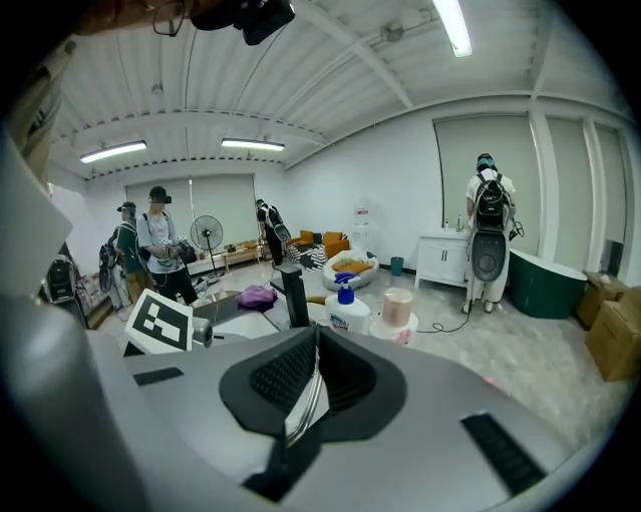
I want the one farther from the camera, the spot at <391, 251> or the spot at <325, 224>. The spot at <325, 224> is deeper.
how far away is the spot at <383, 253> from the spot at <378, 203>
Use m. Roughly 0.92 metres.
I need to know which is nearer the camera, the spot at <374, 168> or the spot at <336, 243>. The spot at <374, 168>.
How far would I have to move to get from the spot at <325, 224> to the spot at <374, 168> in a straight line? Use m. Approximately 1.66 metres.
